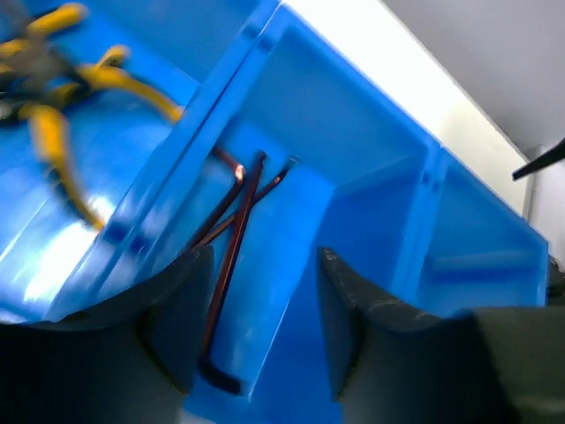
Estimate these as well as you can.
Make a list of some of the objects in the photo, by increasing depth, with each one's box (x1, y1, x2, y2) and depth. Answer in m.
1. yellow handled pliers: [0, 4, 184, 230], 0.196 m
2. blue plastic bin: [0, 0, 276, 322], 0.219 m
3. blue plastic bin: [404, 150, 548, 316], 0.342 m

